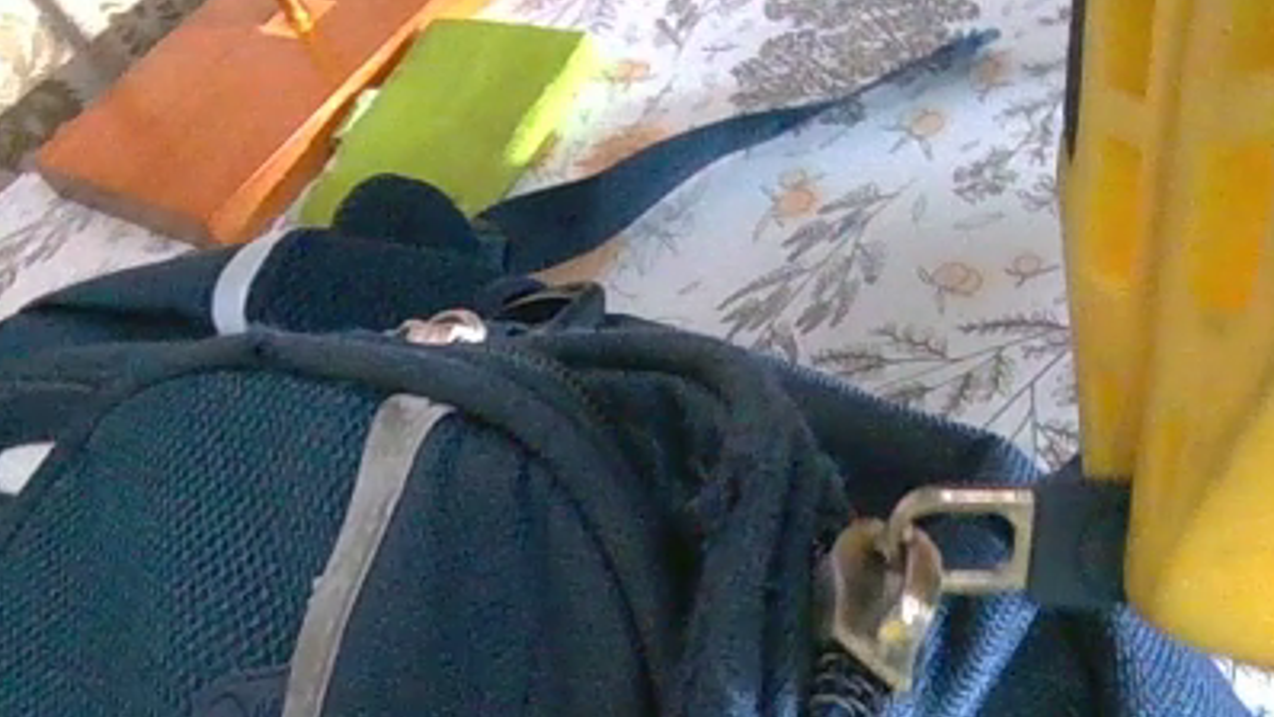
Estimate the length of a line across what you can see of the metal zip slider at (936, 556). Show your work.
Actual size: about 1.8 cm
Edge pixels: (838, 642), (1018, 487)
Size in pixels = sqrt((1018 - 838)^2 + (642 - 487)^2) = 238 px
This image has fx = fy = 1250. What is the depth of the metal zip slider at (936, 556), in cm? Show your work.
Depth = focal length * actual size / size in pixels = 1250 * 1.8 / 238 = 9.5 cm
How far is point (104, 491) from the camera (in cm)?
16.6
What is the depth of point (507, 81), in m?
0.43
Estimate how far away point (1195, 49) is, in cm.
7.7
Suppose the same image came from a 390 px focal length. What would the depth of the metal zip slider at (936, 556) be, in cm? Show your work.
Depth = focal length * actual size / size in pixels = 390 * 1.8 / 238 = 2.9 cm
